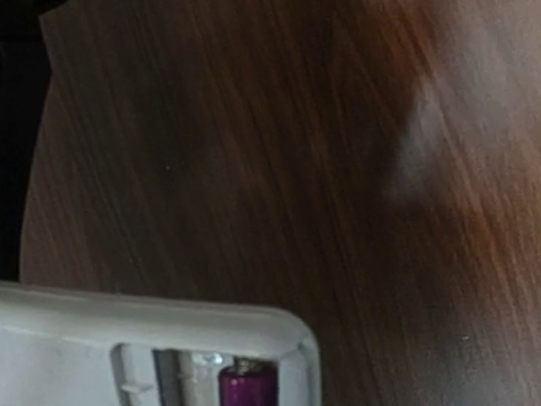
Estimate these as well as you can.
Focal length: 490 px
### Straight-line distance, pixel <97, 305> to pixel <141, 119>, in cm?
Roughly 18.7 centimetres.

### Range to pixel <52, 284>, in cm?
Roughly 33.2 centimetres.

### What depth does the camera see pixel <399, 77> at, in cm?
Roughly 18.2 centimetres.

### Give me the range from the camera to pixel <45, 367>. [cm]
Roughly 8.2 centimetres.

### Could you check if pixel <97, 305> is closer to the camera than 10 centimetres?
Yes.

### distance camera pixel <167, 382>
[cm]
Roughly 8.2 centimetres.

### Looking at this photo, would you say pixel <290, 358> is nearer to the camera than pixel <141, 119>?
Yes.

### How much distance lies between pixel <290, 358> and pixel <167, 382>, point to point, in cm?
Roughly 2.3 centimetres.

